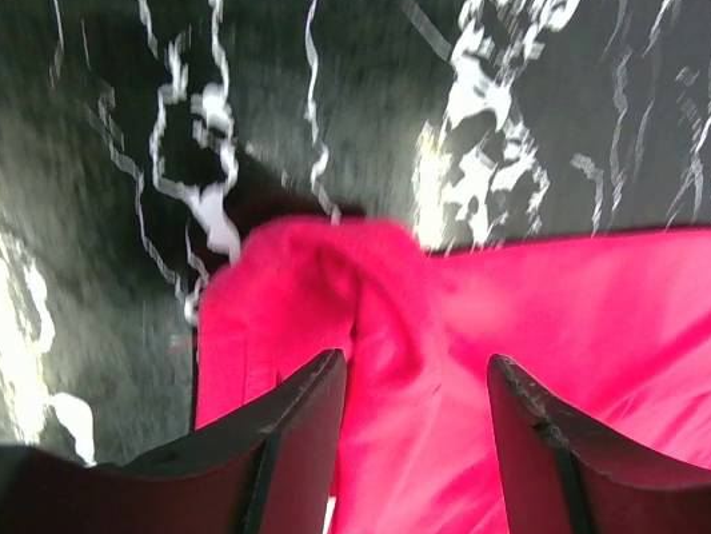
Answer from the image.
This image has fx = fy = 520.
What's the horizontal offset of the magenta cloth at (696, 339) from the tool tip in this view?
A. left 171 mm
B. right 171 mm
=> B
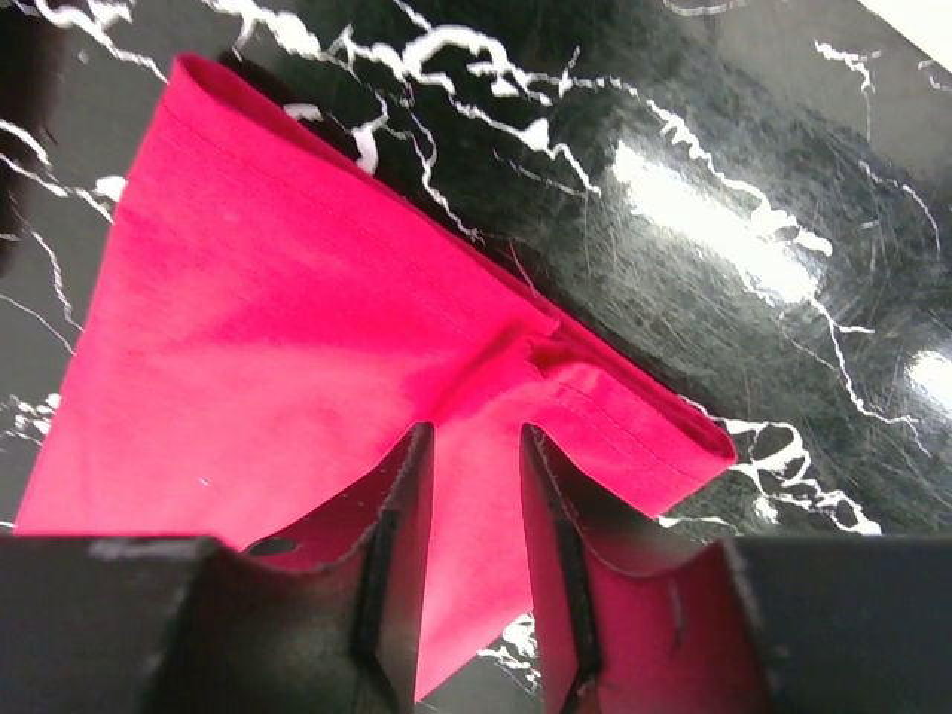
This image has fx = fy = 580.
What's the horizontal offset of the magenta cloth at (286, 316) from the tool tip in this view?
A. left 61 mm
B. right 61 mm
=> A
